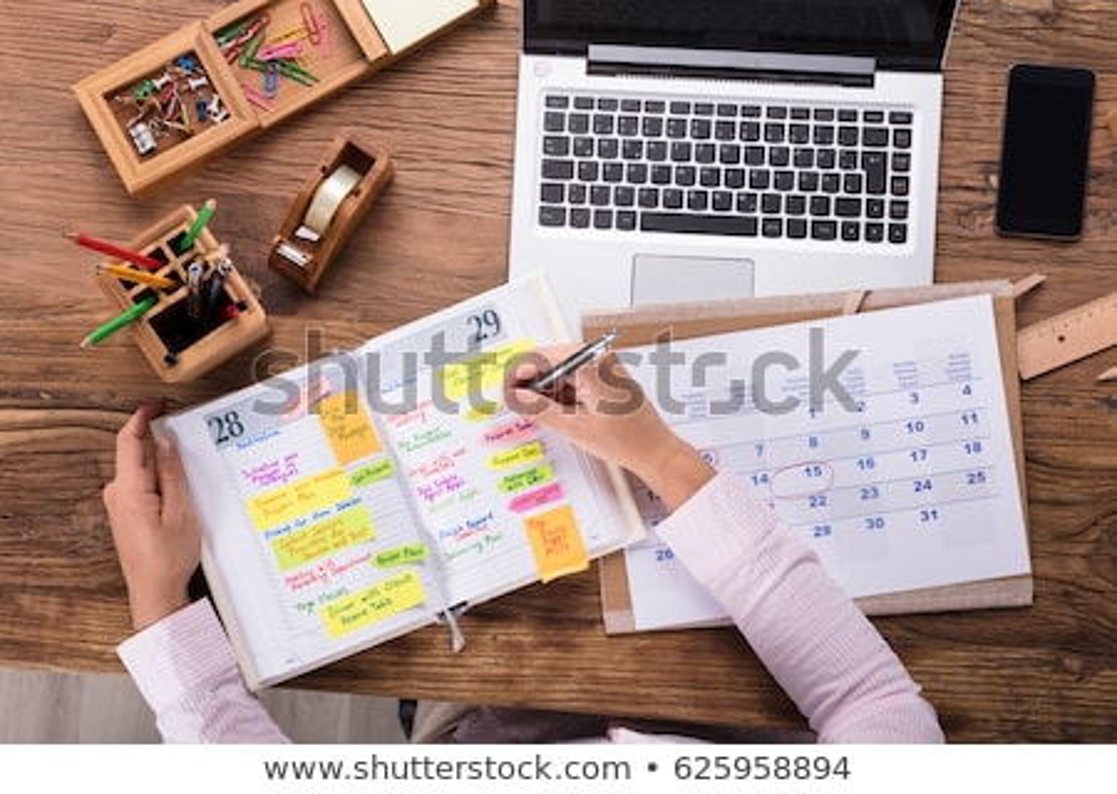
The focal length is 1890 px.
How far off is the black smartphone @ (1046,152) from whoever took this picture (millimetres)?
It's 1492 millimetres away.
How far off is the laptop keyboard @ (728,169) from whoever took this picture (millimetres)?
It's 1492 millimetres away.
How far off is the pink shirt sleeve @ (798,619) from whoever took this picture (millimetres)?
It's 1411 millimetres away.
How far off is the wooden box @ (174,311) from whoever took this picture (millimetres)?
It's 1410 millimetres away.
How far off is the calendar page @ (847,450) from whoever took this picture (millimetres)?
It's 1459 millimetres away.
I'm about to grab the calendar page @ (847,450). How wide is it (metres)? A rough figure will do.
0.29 metres
